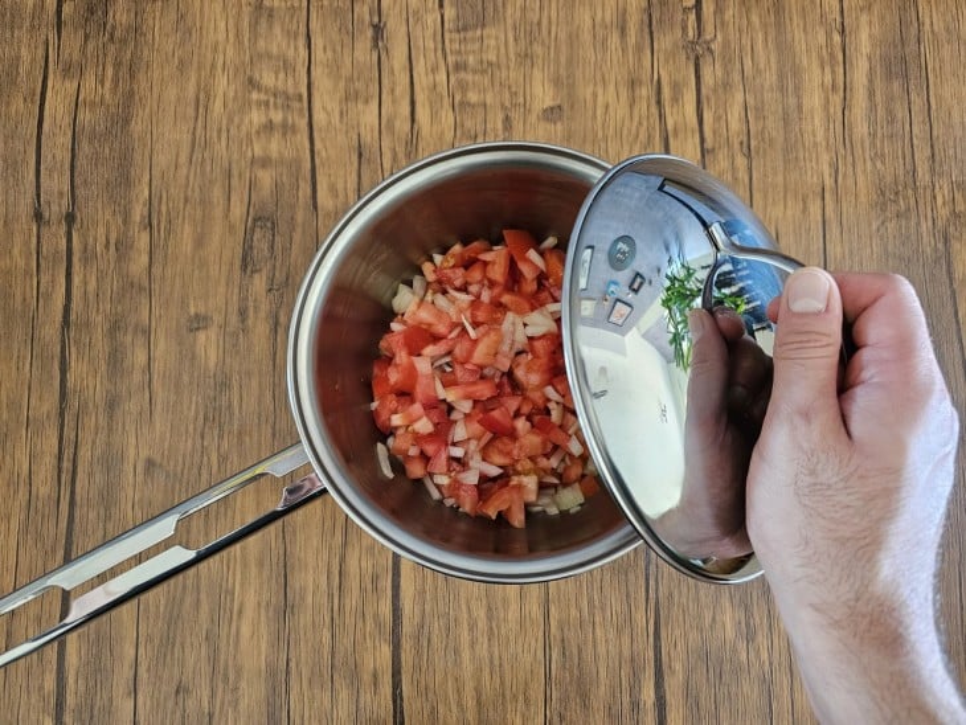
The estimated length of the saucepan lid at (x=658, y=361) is 15.5cm.
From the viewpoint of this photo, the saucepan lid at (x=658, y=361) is 44.3cm away.
